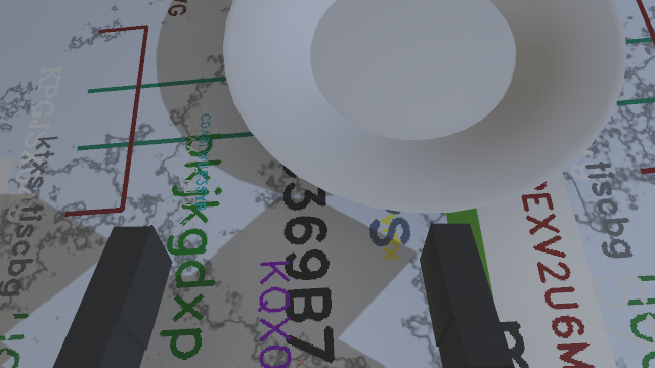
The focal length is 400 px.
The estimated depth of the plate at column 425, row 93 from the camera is 6.5 inches.
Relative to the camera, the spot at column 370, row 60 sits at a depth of 6.8 inches.
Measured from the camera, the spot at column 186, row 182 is 6.5 inches away.
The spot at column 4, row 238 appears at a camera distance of 6.4 inches.
